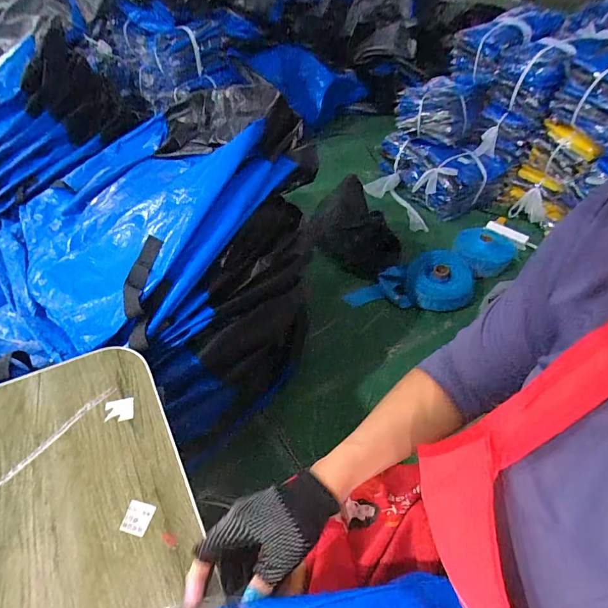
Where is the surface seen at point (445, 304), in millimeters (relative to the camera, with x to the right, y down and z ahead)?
(444, 6, 1243)

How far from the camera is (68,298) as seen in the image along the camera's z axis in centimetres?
64.3

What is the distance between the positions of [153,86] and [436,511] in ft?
6.411

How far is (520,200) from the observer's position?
1.639 meters

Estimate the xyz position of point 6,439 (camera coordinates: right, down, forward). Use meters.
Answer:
(-0.347, 0.159, 0.424)

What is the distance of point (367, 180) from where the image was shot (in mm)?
1875

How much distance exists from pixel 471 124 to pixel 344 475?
5.815 ft

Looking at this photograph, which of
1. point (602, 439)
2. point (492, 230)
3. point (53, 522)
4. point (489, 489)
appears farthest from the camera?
point (492, 230)

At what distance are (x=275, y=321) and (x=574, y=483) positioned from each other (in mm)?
590

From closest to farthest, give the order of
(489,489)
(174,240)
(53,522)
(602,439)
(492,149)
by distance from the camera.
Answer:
(602,439)
(489,489)
(53,522)
(174,240)
(492,149)

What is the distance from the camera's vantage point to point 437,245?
1.690 m

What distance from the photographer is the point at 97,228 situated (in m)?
0.702

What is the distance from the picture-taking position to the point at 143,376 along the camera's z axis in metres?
0.493

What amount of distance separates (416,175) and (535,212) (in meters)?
0.500

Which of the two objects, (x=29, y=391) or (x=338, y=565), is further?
(x=29, y=391)

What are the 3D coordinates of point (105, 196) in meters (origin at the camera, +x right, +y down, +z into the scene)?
(-0.395, -0.211, 0.774)

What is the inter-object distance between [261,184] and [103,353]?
35.1 centimetres

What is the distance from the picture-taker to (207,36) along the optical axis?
159.1 centimetres

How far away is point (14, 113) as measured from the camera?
3.954ft

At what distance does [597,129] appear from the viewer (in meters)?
1.304

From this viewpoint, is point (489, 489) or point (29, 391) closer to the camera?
point (489, 489)

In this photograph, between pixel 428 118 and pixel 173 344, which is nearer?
pixel 173 344

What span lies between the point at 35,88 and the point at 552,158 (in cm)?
176.4
